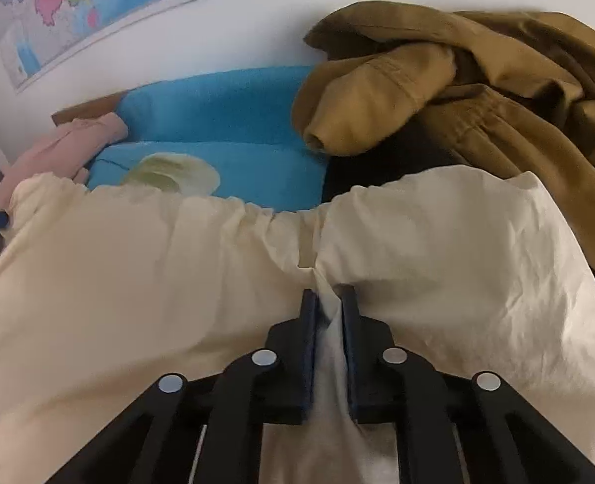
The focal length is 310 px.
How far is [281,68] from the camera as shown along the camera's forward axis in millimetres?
244

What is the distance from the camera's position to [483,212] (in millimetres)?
90

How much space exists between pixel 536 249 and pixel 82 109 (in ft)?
1.919

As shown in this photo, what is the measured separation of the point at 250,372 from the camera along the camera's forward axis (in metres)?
0.071

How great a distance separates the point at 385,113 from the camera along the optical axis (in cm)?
12.9

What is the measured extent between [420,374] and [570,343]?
0.059 meters

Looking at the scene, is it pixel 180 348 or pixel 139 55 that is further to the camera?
pixel 139 55

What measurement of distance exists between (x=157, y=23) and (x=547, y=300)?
0.382 m

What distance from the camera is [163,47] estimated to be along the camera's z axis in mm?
261

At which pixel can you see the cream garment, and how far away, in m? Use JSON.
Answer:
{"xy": [177, 289], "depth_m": 0.125}

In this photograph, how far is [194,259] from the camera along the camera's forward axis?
0.131 m

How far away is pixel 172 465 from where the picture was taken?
0.158 feet

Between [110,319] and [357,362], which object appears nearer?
[357,362]

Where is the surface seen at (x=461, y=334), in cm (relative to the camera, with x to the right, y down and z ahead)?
(5.0, 2.9, 8.0)

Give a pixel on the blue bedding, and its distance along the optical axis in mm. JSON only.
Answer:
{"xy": [227, 101], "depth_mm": 274}

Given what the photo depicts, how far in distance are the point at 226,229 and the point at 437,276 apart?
0.092 metres

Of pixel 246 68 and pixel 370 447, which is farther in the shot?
pixel 246 68

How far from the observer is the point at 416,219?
0.101 meters

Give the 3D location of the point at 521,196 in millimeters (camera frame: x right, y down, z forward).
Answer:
(79, -16, 85)
